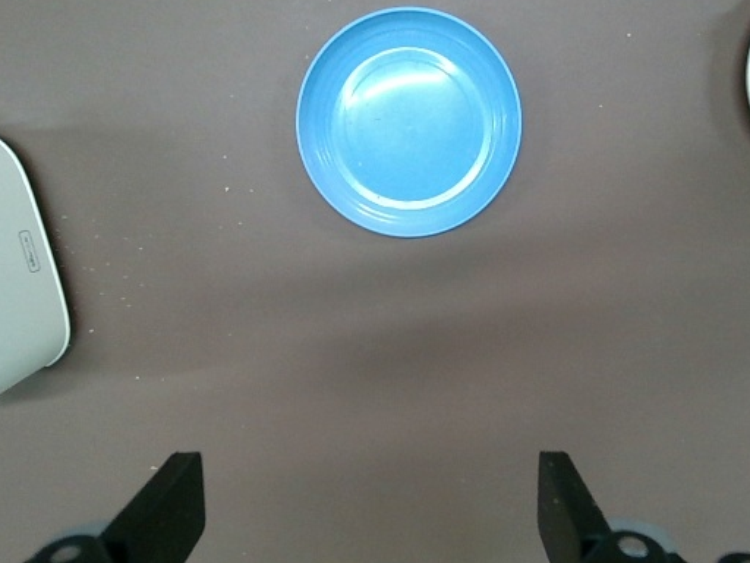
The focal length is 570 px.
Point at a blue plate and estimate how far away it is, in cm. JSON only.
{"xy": [409, 109], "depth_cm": 51.1}
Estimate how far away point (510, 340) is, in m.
0.565
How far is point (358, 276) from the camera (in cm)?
54.9
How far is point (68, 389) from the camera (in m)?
0.567
